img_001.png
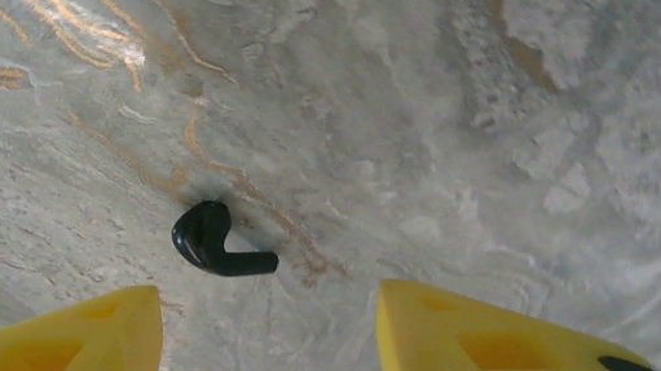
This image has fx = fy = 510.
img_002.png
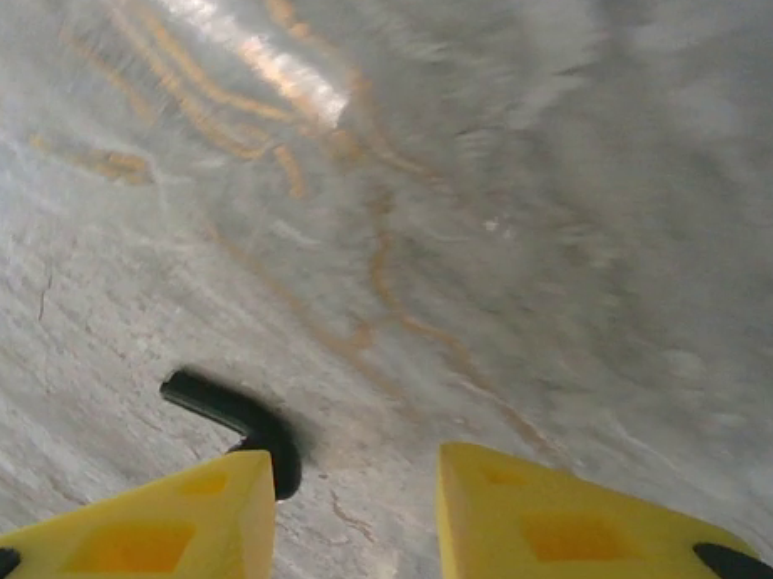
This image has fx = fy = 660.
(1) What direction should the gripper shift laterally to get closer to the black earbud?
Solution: left
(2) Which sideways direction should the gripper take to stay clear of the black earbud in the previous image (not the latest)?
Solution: right
